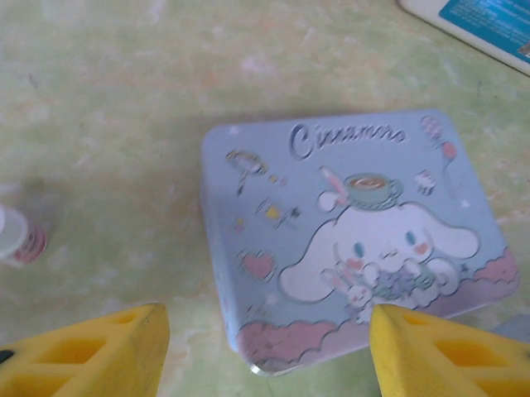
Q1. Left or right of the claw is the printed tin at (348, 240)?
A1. Confirmed: right.

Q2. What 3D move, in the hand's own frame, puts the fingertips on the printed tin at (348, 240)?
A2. It's 1.7 inches right, 1.3 inches down and 2.9 inches forward.

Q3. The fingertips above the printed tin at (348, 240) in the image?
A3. No.

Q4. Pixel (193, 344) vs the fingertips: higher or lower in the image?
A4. In the image, pixel (193, 344) appears lower than the fingertips.

